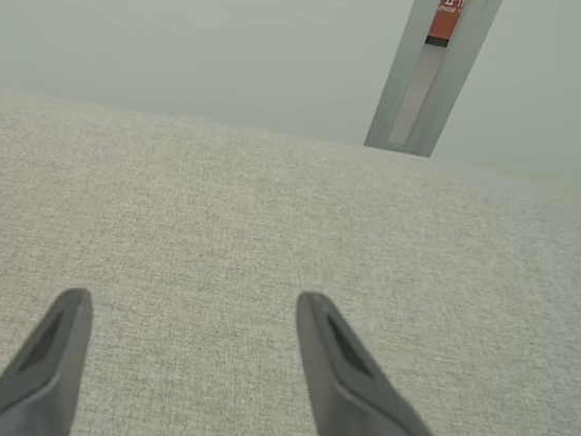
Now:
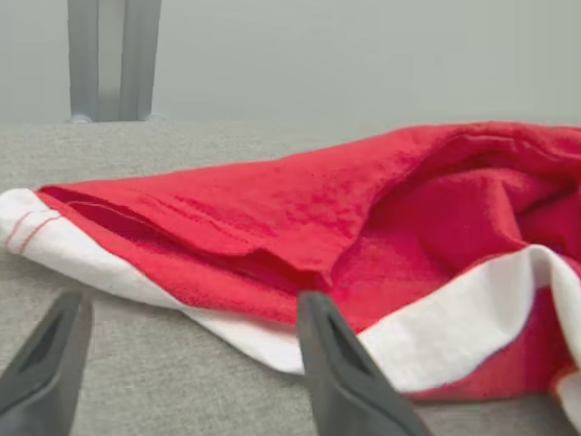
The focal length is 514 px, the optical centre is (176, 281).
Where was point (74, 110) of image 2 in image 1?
[364, 151]
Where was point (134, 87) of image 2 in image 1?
[418, 141]
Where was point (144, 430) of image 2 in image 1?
[497, 316]
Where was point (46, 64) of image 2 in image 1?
[356, 112]
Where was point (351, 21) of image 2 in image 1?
out of view
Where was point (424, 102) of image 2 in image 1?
out of view
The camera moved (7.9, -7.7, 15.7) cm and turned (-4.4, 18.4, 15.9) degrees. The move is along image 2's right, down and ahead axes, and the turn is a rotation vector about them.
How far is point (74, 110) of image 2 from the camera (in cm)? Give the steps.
Same point in image 1: (364, 151)
Lens distortion: small
With the camera's turn undone = (364, 151) rotated by (4.4, -18.4, -15.9) degrees = (149, 93)
Disparity in x = 149 - 74 = 75 px
Pixels from centre = 149 - 176 = -27 px
Depth = (focal length × move right - pixels from centre × move ahead) / disparity = (514 × 7.9 - (-27) × 15.7) / 75 = (4060.6 - (-423.9)) / 75 = 4484.5 / 75 = 59.8 cm
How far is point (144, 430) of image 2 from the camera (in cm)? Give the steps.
Same point in image 1: (497, 316)
Lens distortion: small
With the camera's turn undone = (497, 316) rotated by (4.4, -18.4, -15.9) degrees = (295, 218)
Disparity in y = 218 - 430 = -212 px
Pixels from centre = 218 - 281 = -63 px
Depth = (focal length × move down - pixels from centre × move ahead) / disparity = (514 × (-7.7) - (-63) × 15.7) / (-212) = (-3957.8 - (-989.1)) / (-212) = -2968.7 / (-212) = 14.0 cm
